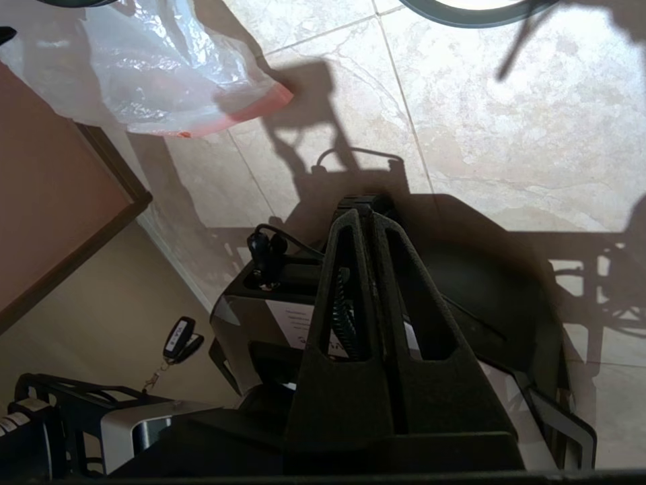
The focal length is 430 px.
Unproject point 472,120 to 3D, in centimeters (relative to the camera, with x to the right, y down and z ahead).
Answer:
(17.9, -14.7, 52.1)

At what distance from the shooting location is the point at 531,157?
0.520 metres

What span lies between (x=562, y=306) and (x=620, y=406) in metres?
0.259

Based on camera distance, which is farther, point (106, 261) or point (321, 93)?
point (106, 261)

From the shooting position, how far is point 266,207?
31.06 inches

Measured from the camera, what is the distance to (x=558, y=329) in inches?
25.15

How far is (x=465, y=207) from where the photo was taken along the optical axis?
608mm

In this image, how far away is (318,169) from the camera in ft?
2.235

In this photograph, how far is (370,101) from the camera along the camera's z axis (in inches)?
22.29

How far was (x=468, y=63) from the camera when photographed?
48.0 centimetres

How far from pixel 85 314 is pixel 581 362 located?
921 millimetres

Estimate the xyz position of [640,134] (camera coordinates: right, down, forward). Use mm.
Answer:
(337, -115, 451)

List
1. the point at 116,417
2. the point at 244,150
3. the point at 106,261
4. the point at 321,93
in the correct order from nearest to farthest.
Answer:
the point at 116,417 < the point at 321,93 < the point at 244,150 < the point at 106,261

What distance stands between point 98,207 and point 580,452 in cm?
87.2

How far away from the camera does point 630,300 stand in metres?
0.592

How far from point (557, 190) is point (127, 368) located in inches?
34.93

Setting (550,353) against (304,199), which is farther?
(304,199)

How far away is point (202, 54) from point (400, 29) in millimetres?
255

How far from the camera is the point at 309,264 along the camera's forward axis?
52.8cm

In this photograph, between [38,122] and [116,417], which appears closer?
[116,417]

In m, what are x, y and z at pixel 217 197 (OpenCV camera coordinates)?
(-0.203, -0.084, 0.835)

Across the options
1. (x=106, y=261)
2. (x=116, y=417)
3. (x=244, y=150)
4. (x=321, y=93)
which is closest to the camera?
(x=116, y=417)

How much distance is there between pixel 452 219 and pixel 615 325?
292 millimetres
